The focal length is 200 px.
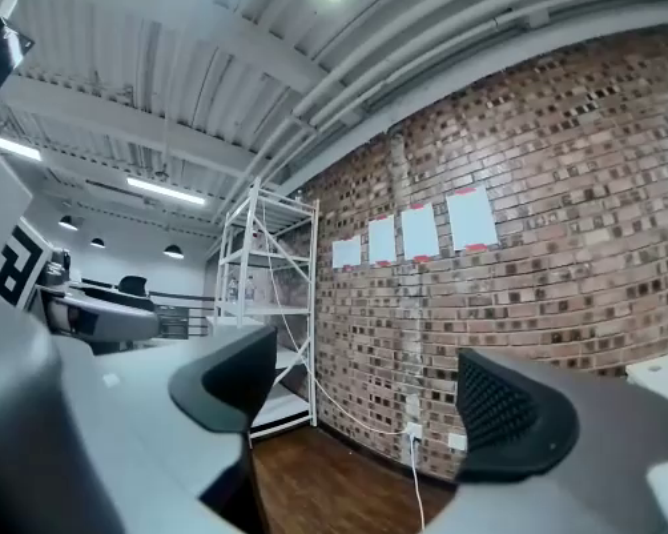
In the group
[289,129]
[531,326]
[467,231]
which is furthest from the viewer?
[289,129]

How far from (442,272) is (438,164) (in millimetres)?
623

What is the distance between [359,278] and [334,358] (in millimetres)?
642

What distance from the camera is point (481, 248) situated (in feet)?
2.56

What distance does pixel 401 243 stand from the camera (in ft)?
3.71

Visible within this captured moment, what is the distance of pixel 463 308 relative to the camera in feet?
2.73

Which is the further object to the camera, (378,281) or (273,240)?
(273,240)

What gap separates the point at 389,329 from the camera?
1146mm

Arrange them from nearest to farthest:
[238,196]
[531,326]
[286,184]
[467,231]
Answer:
[531,326], [467,231], [286,184], [238,196]

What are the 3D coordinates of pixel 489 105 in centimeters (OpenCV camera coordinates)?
(85.4, -88.0, 69.6)

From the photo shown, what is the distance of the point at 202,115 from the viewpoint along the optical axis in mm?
1742

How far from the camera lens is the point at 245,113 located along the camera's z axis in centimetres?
177.8

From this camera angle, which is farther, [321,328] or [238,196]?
[238,196]

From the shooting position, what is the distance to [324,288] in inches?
65.19

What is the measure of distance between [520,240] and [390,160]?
0.97 m

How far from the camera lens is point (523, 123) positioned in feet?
1.87

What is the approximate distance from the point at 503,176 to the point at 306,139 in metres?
1.70

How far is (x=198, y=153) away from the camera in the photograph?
200.9cm

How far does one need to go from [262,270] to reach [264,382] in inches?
111.59

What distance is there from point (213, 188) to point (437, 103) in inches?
156.11

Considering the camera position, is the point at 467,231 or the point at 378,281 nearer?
the point at 467,231

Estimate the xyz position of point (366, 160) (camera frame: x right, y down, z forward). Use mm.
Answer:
(246, -839, 1426)

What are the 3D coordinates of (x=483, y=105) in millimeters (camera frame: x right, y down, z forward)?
(834, -892, 718)
